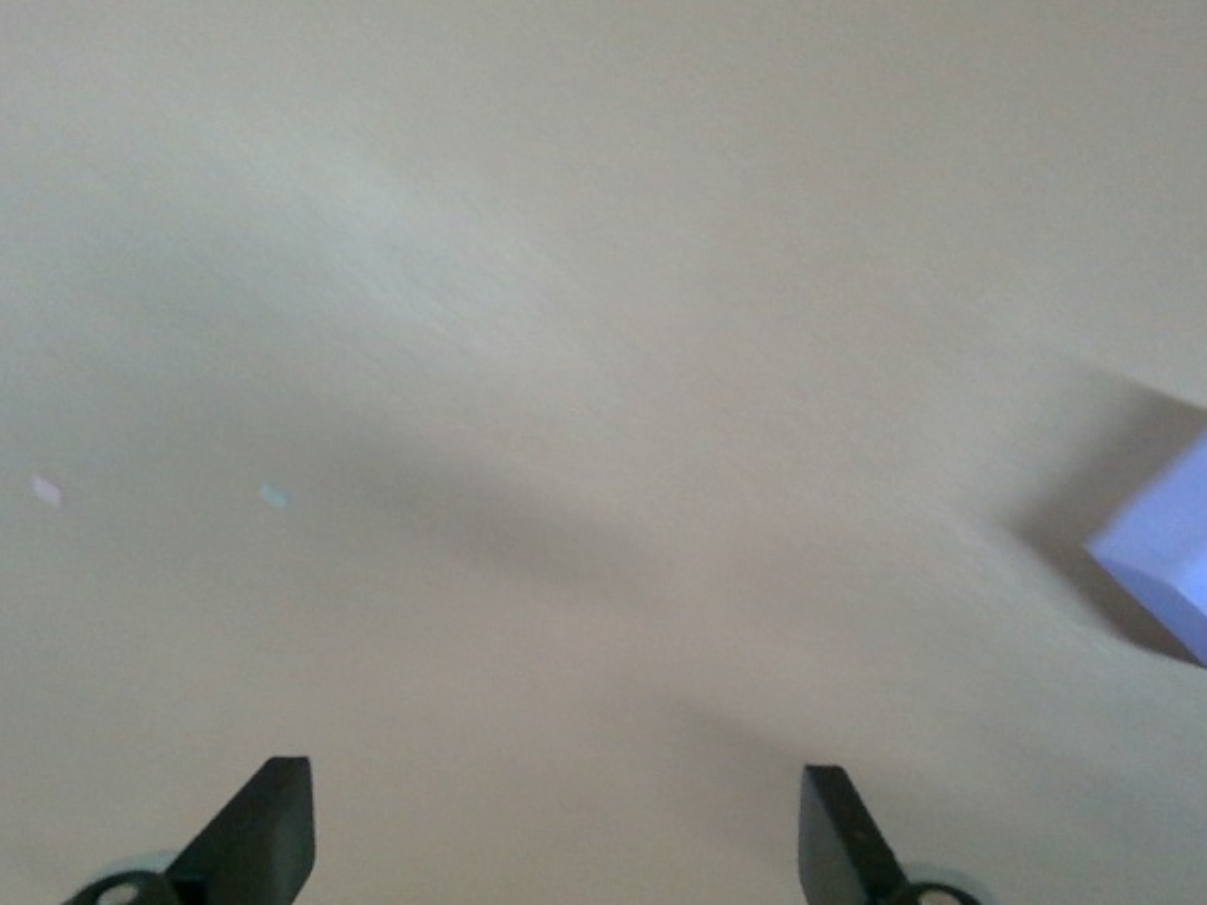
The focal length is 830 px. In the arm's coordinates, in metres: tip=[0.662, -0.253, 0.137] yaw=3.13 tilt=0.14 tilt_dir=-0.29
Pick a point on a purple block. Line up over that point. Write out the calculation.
Purple block: at (1195, 548)
Where the gripper would land: (635, 643)
Gap right in the picture ≈ 0.161 m
Gap up in the picture ≈ 0.041 m
Picture right, in the arm's axes = (cos(yaw), sin(yaw)) = (cos(3.13), sin(3.13)) = (-1.000, 0.012)
Picture up, in the arm's axes = (-sin(yaw), cos(yaw)) = (-0.012, -1.000)
Move = gap right · picture right + gap up · picture up = 0.161 · (-1.000, 0.012) + 0.041 · (-0.012, -1.000) = (-0.161, -0.039) m
Goal = tip + move = (0.662, -0.253) + (-0.161, -0.039) = (0.501, -0.292) m
Distance to move = √((-0.161)² + (-0.039)²) = 0.166 m
Lined up to begin with (within 0.02 m)? 0.166 ≥ 0.02, so no
